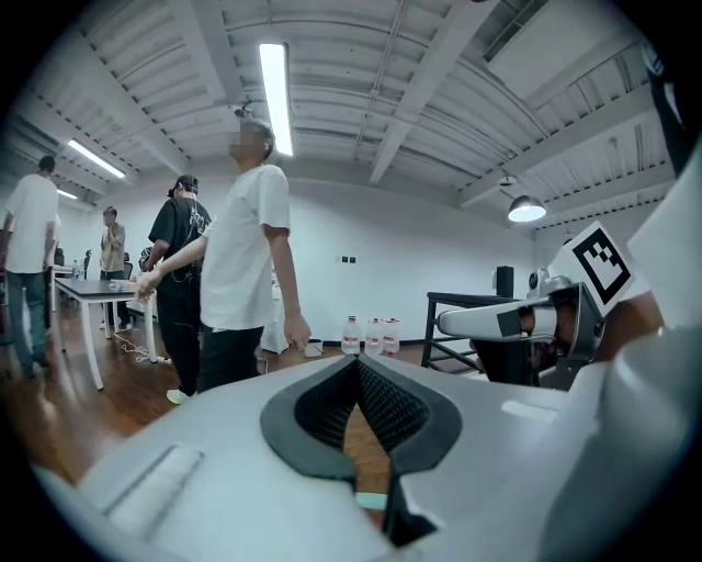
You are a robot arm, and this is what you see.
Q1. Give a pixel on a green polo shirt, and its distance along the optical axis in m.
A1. I can't see the green polo shirt here.

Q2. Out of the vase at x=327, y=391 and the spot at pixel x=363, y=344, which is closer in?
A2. I can't spot any vase.

